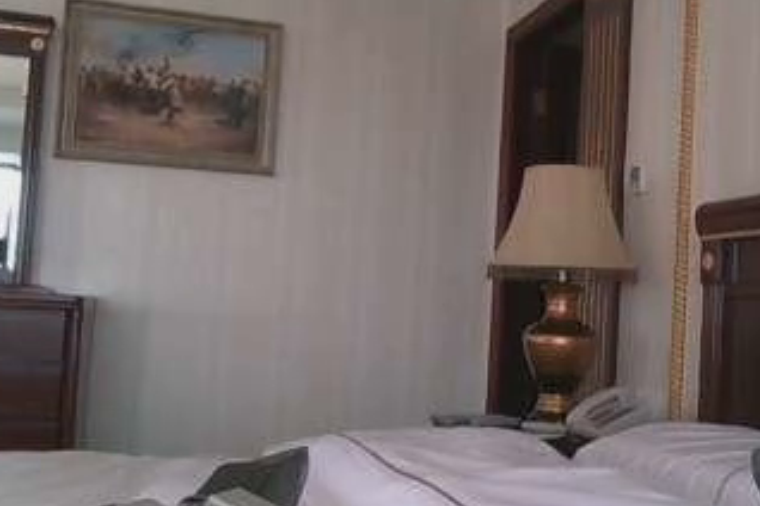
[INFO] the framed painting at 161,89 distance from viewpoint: 355.1 centimeters
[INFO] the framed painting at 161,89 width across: 78.0 centimeters
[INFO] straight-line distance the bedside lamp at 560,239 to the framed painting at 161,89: 184.2 centimeters
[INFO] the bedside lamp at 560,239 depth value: 256.1 centimeters
